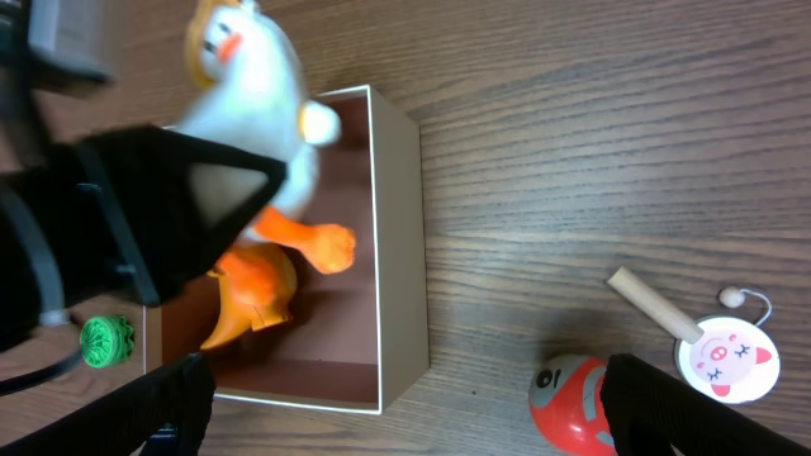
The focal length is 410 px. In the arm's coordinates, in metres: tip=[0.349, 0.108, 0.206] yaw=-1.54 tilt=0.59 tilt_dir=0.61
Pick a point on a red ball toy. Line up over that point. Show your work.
Red ball toy: at (567, 384)
Spot straight below the gripper: (505, 290)
Error right in the picture: about 0.040 m
Error up in the picture: about -0.046 m
Picture right, in the arm's axes = (cos(yaw), sin(yaw)) = (cos(-1.54), sin(-1.54)) = (0.031, -1.000)
Picture up, in the arm's axes = (-sin(yaw), cos(yaw)) = (1.000, 0.031)
Move = error right * picture right + error up * picture up = 0.040 * (0.031, -1.000) + (-0.046) * (1.000, 0.031) = (-0.045, -0.041) m
New position = tip + move = (0.349, 0.108) + (-0.045, -0.041) = (0.304, 0.067) m
Length of the move = sqrt((-0.045)^2 + (-0.041)^2) = 0.061 m
Lined up before the move (within 0.02 m)? 0.061 >= 0.02, so no
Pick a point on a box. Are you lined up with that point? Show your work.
Box: at (338, 360)
Spot straight below the gripper: (505, 290)
Error right in the picture: about -0.135 m
Error up in the picture: about -0.063 m
Picture right, in the arm's axes = (cos(yaw), sin(yaw)) = (cos(-1.54), sin(-1.54)) = (0.031, -1.000)
Picture up, in the arm's axes = (-sin(yaw), cos(yaw)) = (1.000, 0.031)
Move = error right * picture right + error up * picture up = -0.135 * (0.031, -1.000) + (-0.063) * (1.000, 0.031) = (-0.067, 0.133) m
New position = tip + move = (0.349, 0.108) + (-0.067, 0.133) = (0.282, 0.241) m
Length of the move = sqrt((-0.067)^2 + 0.133^2) = 0.149 m
Lined up (within 0.02 m)? 0.149 >= 0.02, so no
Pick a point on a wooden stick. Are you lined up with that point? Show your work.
Wooden stick: at (629, 285)
Spot straight below the gripper: (505, 290)
Error right in the picture: about 0.077 m
Error up in the picture: about 0.008 m
Picture right, in the arm's axes = (cos(yaw), sin(yaw)) = (cos(-1.54), sin(-1.54)) = (0.031, -1.000)
Picture up, in the arm's axes = (-sin(yaw), cos(yaw)) = (1.000, 0.031)
Move = error right * picture right + error up * picture up = 0.077 * (0.031, -1.000) + 0.008 * (1.000, 0.031) = (0.010, -0.077) m
New position = tip + move = (0.349, 0.108) + (0.010, -0.077) = (0.359, 0.031) m
Length of the move = sqrt(0.010^2 + (-0.077)^2) = 0.078 m
Lined up (within 0.02 m)? 0.078 >= 0.02, so no
